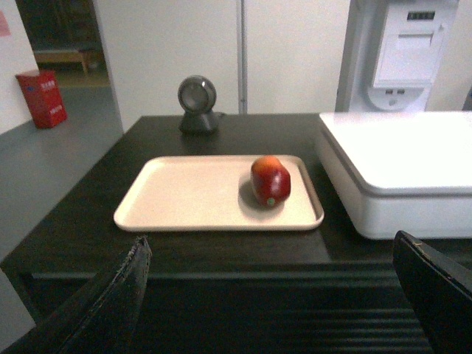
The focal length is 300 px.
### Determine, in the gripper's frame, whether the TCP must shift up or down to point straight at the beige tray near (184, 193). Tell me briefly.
Shift down.

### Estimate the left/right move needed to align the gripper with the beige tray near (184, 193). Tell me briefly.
Probably 0.103 m to the left.

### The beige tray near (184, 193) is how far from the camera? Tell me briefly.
I'd say 0.492 m.

